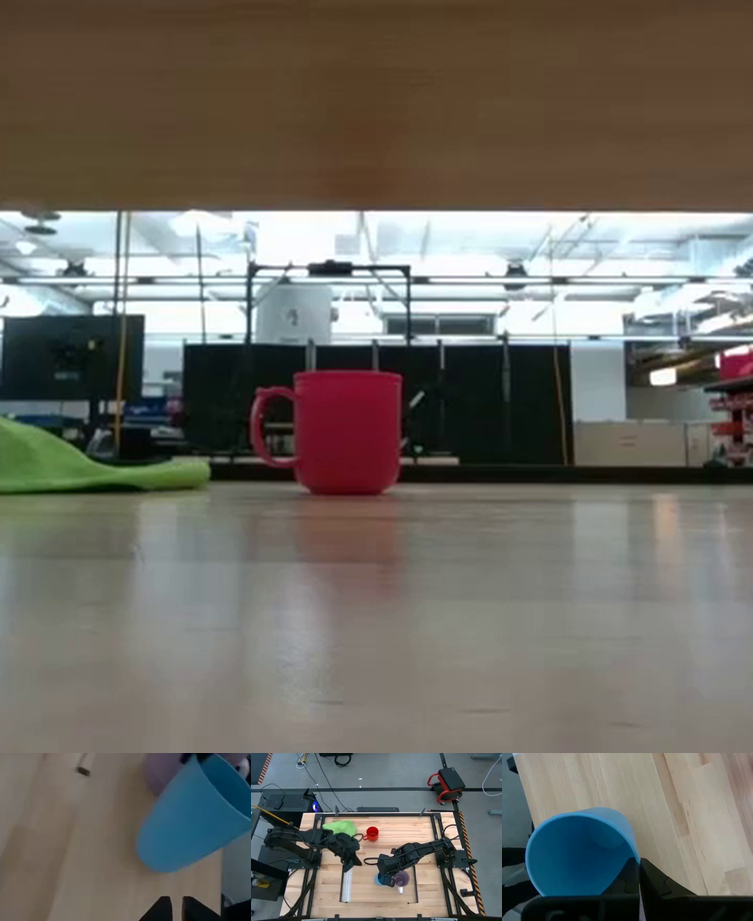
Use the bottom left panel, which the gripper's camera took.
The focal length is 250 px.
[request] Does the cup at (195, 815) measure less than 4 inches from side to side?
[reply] yes
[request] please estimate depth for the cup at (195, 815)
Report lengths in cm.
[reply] Around 20 centimetres.
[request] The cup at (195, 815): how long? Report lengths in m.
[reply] My estimate is 0.13 metres.
